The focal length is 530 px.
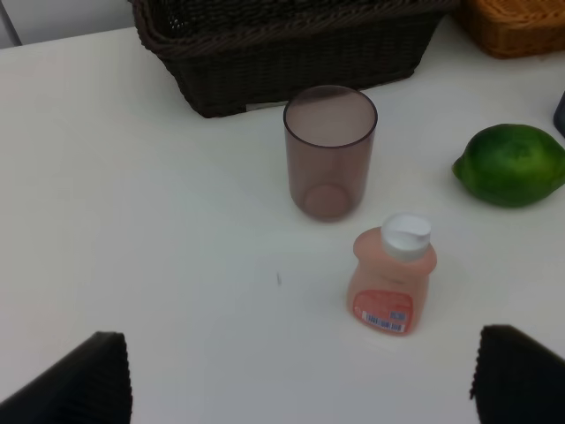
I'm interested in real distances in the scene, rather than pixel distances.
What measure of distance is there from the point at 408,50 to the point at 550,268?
0.793 ft

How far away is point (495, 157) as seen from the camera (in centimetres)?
42.7

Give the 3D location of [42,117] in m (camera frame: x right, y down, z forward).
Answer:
(-0.252, -0.101, 0.557)

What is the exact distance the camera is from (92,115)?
55.6 cm

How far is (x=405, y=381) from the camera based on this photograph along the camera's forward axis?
37.3cm

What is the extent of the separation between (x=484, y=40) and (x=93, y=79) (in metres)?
0.429

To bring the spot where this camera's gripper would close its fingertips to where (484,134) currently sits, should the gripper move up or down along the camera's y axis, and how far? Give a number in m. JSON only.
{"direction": "up", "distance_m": 0.096}

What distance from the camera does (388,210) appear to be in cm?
46.8

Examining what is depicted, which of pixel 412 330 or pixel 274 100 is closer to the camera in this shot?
pixel 412 330

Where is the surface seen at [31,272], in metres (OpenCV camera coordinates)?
(-0.207, 0.046, 0.437)

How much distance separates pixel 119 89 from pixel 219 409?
0.369 metres

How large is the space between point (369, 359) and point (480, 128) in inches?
10.64

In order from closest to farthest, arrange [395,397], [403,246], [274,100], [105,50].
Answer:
[403,246]
[395,397]
[274,100]
[105,50]

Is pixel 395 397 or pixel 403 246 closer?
pixel 403 246

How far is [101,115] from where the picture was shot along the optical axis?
1.825ft

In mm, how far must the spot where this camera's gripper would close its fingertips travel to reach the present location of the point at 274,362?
271

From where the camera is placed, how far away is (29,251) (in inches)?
17.74

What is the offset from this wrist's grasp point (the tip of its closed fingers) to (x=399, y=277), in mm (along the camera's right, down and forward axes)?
(65, 8, 203)

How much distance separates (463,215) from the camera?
0.462 metres

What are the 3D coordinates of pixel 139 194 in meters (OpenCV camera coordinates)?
(-0.134, -0.018, 0.487)

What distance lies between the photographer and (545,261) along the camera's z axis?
431mm

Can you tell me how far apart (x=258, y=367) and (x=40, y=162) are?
11.79 inches

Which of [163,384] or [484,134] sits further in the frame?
[484,134]

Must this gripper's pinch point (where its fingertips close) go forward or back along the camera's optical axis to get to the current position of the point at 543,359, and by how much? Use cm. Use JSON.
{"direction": "back", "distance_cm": 2.4}

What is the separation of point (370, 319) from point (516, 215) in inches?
6.79

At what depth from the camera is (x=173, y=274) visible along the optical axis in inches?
17.02

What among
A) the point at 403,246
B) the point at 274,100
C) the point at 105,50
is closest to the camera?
the point at 403,246
